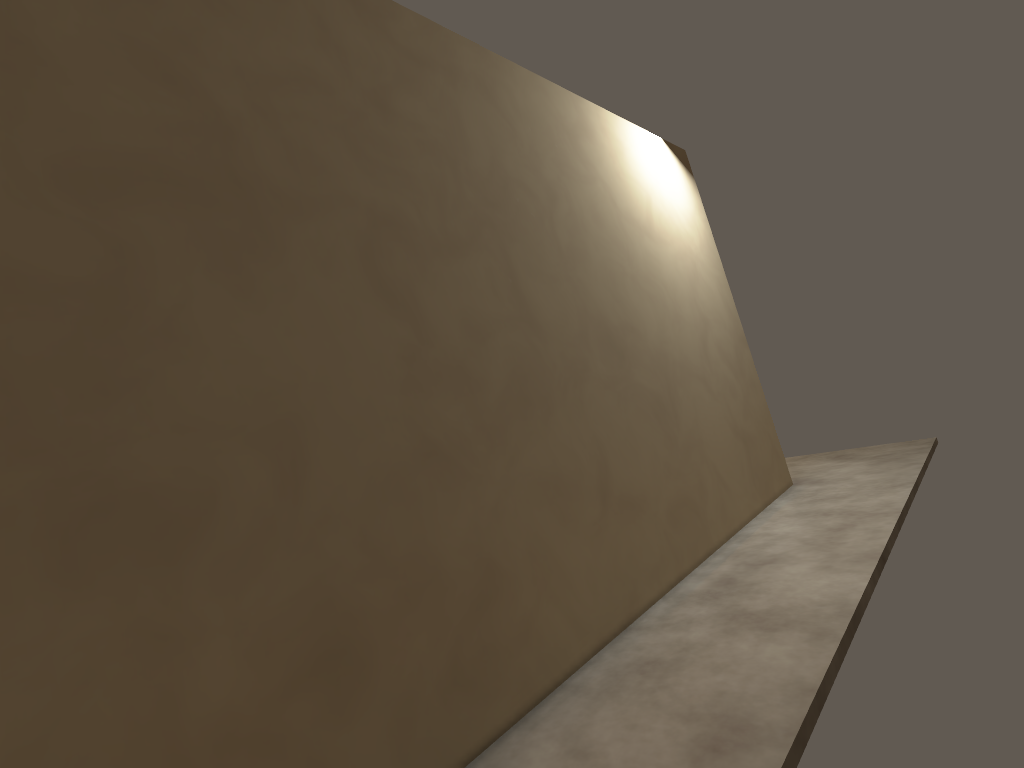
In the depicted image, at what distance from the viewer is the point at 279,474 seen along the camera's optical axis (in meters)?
1.357

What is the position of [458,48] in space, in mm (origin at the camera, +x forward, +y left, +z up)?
(2421, 270, 1692)

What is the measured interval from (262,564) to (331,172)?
1.322m

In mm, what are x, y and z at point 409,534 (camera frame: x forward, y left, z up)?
(1573, 336, -493)

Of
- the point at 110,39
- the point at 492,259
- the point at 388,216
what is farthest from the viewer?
the point at 492,259

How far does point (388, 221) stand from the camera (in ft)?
6.054

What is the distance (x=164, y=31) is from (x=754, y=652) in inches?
110.17

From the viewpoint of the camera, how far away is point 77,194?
3.973 feet

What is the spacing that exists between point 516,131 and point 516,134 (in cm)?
2.1

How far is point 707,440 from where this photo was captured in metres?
3.121

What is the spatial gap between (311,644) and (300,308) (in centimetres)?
97.9

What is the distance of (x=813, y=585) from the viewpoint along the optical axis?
6.845 ft

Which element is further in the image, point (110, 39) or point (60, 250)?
point (110, 39)

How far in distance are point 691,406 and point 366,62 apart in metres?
2.548

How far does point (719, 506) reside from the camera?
3003 millimetres

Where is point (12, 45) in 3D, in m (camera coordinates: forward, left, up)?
(1.201, 1.249, 0.846)

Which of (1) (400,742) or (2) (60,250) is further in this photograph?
(1) (400,742)

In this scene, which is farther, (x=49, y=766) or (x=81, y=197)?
(x=81, y=197)

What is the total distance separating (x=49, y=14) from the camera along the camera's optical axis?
127.1 centimetres

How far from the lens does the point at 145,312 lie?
4.079 feet

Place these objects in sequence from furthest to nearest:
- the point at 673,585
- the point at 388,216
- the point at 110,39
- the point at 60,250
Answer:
1. the point at 673,585
2. the point at 388,216
3. the point at 110,39
4. the point at 60,250

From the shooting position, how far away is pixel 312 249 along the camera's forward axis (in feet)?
5.259

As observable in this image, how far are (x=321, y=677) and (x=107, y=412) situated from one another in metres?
0.866
